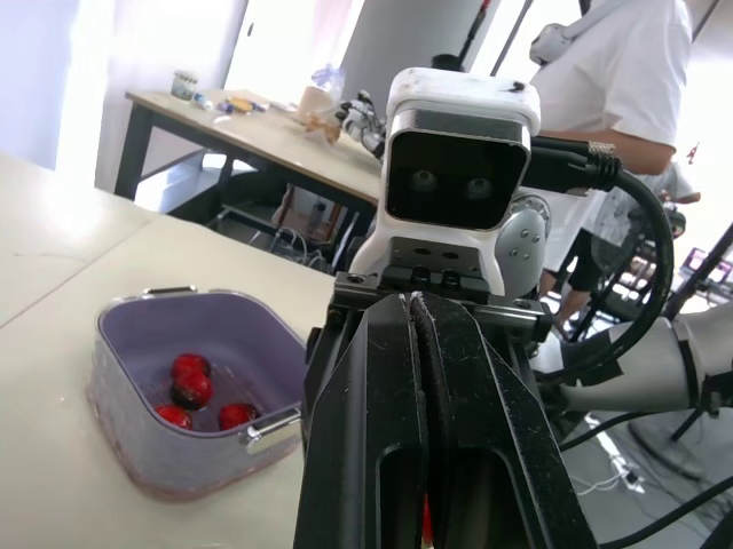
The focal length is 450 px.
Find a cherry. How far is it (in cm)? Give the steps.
Position in the image: (172, 411)
Endpoints: (158, 406), (191, 423)
Size in the image = sqrt((191 - 158)^2 + (423 - 406)^2) = 37 px
True size ≈ 2.6 cm
Distance = focal length * true size / size in the image = 450 * 2.6 / 37 = 31.6 cm
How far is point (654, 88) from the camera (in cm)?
84.6
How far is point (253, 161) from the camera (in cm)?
119.8
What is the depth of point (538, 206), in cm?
25.1
